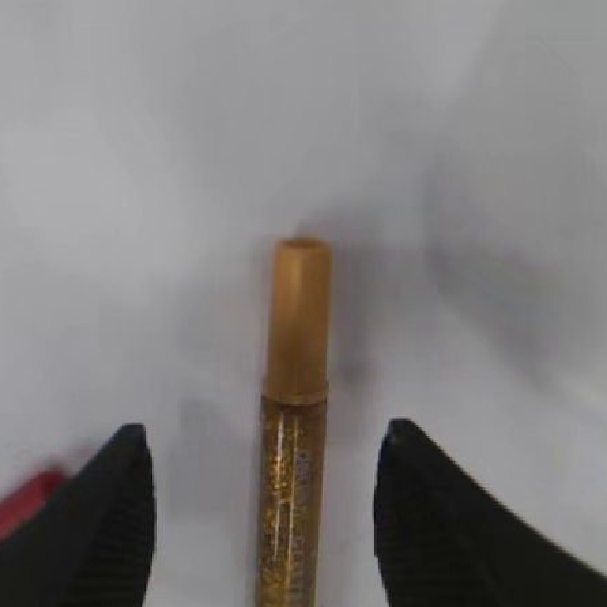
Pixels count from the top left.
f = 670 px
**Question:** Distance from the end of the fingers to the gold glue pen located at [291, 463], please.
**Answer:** 1.9 cm.

